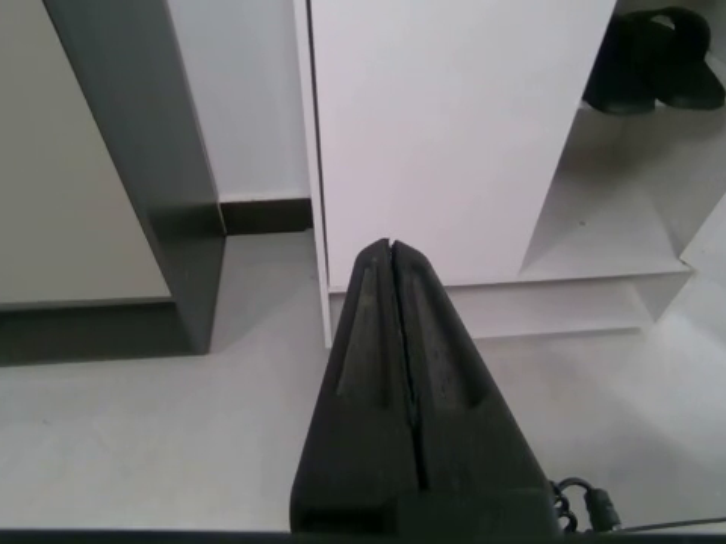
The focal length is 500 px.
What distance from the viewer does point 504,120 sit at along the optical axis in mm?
505

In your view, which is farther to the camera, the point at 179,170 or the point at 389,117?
the point at 179,170

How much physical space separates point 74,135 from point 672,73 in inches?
25.78

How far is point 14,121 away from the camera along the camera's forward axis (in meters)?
0.450

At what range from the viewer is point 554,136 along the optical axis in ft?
1.723

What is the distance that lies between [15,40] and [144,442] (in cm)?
51.3

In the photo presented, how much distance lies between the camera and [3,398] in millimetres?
719

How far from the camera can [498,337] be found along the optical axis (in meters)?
0.811

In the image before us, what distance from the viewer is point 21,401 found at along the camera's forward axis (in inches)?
28.19

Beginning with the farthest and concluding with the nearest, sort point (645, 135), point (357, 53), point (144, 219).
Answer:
1. point (645, 135)
2. point (144, 219)
3. point (357, 53)

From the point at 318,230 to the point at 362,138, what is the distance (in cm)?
13.1

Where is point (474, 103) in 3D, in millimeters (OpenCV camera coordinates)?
(107, -164, 486)

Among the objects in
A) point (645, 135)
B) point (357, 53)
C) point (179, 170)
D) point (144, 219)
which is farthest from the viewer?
point (645, 135)

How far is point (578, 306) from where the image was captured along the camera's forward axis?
81.2cm

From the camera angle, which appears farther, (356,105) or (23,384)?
(23,384)

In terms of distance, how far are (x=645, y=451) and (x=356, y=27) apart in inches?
25.84

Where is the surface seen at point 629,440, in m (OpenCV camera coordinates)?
(0.373, 0.236, 0.697)

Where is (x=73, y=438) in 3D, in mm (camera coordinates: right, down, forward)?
(-409, 235, 682)

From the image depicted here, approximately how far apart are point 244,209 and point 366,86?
50.7 cm

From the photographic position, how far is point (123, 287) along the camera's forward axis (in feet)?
2.070

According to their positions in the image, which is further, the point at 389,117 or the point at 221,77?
the point at 221,77

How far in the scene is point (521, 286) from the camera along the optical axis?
2.695 feet

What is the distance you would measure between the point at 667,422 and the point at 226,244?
77.5 cm
